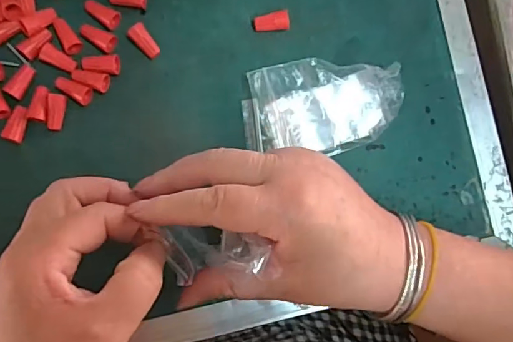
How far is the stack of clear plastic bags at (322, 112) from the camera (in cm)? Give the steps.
Edge pixels: (241, 102), (398, 111)
Actual size ~ 10.5 cm
Apparent size = sqrt((398 - 241)**2 + (111 - 102)**2) = 157 px
Focal length ~ 470 px
Depth = focal length * actual size / apparent size = 470 * 10.5 / 157 = 31.4 cm
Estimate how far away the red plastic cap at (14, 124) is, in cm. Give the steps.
Edge pixels: (24, 107), (9, 142)
Actual size ~ 2.4 cm
Apparent size = sqrt((24 - 9)**2 + (142 - 107)**2) = 38 px
Depth = focal length * actual size / apparent size = 470 * 2.4 / 38 = 29.7 cm
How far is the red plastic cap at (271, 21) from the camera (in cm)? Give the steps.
Edge pixels: (252, 23), (290, 19)
Actual size ~ 2.6 cm
Apparent size = sqrt((290 - 252)**2 + (23 - 19)**2) = 38 px
Depth = focal length * actual size / apparent size = 470 * 2.6 / 38 = 32.2 cm
